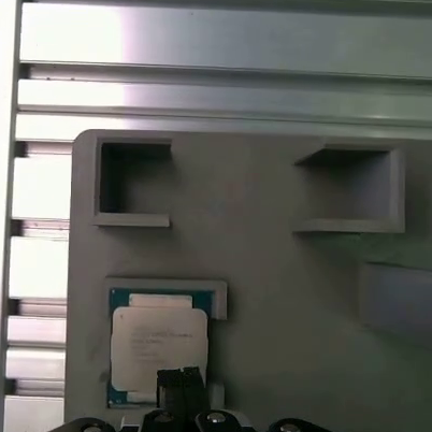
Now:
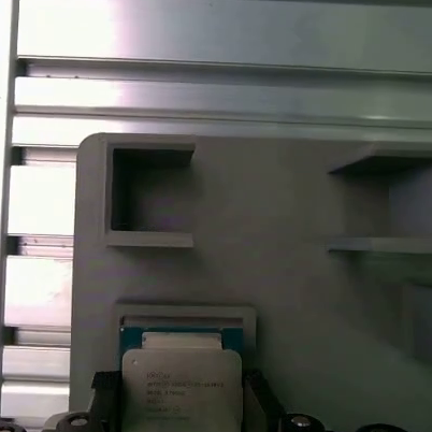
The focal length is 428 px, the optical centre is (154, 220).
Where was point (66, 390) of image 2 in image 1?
[62, 355]
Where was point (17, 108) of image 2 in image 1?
[20, 106]
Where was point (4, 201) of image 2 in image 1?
[9, 189]
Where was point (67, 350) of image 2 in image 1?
[63, 320]
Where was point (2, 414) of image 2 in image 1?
[7, 376]
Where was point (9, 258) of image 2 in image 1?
[12, 239]
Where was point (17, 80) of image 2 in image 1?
[20, 82]
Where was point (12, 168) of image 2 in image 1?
[16, 160]
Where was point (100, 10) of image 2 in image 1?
[93, 20]
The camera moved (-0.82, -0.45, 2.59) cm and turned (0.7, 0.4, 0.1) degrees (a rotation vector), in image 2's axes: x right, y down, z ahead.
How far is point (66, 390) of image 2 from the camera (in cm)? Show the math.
Match in image 1: (62, 355)
Lens distortion: small
Without the rotation = (62, 355) rotated by (-0.7, -0.4, -0.1) degrees = (59, 361)
Shift in y = 361 − 390 = -29 px
Pixels from centre = 361 − 220 = 141 px
Depth = (focal length × move down − pixels from centre × move ahead) ÷ shift = (428 × (-0.45) − 141 × 2.59) ÷ (-29) = (-192.6 − 365.19) ÷ (-29) = -557.79 ÷ (-29) = 19.2 cm
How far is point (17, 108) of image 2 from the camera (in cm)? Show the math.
Match in image 1: (20, 106)
Lens distortion: small
Without the rotation = (20, 106) rotated by (-0.7, -0.4, -0.1) degrees = (17, 112)
Shift in y = 112 − 108 = 4 px, too small to triangulate
Estimated depth ≈ 19.2 cm
